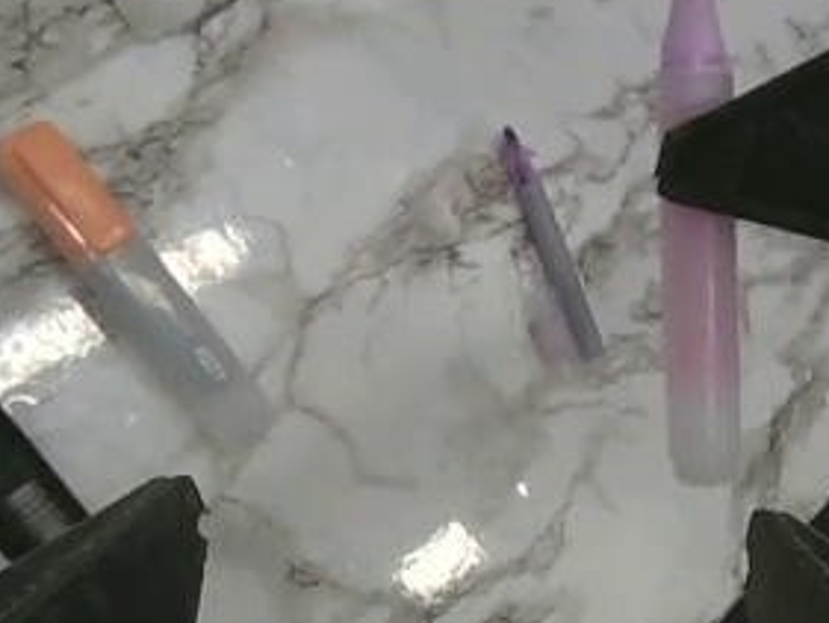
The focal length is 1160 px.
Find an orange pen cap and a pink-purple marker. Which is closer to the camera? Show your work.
Orange pen cap: at (39, 160), depth ≈ 34.6 cm
Pink-purple marker: at (694, 63), depth ≈ 21.5 cm
Comparison: 21.5 < 34.6
Answer: pink-purple marker
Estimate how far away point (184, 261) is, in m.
0.383
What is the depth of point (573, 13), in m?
0.513
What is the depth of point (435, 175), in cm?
45.0
